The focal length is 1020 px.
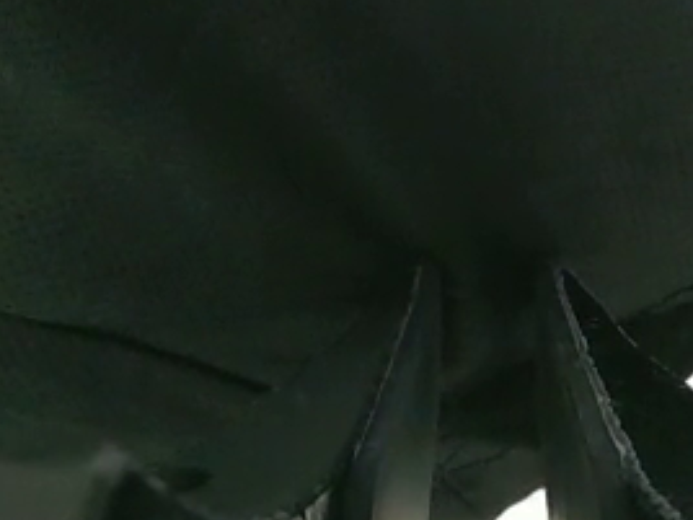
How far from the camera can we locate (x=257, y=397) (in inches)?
6.43

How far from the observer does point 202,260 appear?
144 mm

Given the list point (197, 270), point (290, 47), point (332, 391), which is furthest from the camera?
point (197, 270)

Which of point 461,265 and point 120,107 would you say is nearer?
point 120,107

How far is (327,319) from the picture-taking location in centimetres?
15.4

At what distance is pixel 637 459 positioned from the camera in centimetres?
8.0

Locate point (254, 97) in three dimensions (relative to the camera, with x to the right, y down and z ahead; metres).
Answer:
(-0.011, -0.020, 0.128)

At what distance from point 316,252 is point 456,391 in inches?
1.41

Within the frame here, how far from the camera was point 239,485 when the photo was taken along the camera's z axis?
74 mm

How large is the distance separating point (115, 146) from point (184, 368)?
0.138 feet

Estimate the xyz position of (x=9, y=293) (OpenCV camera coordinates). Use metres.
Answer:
(-0.045, 0.004, 0.147)

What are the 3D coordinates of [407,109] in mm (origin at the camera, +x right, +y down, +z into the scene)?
(8, -19, 131)

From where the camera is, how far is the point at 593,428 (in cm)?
9.5

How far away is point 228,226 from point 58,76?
0.030 m

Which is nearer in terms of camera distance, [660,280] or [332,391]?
[332,391]

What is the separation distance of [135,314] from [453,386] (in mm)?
50

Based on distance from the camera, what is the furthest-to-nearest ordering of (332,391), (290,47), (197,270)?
(197,270)
(290,47)
(332,391)

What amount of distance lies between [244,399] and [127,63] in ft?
0.199

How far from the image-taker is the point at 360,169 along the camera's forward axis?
0.137m

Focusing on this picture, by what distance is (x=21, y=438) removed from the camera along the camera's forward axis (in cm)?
16.2

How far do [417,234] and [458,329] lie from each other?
0.019 m

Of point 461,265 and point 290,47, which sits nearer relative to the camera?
point 290,47

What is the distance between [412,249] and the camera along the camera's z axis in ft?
0.479
